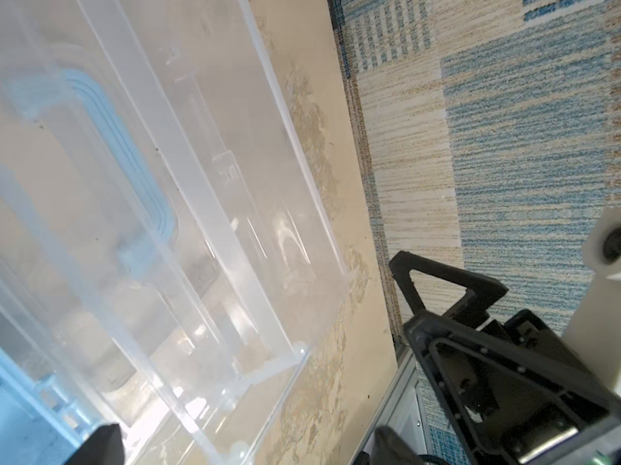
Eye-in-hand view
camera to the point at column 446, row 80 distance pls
48.9 cm
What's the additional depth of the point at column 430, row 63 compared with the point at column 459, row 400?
30.6 cm
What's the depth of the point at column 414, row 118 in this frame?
52.5 cm
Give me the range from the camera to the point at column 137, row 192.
23.6 cm
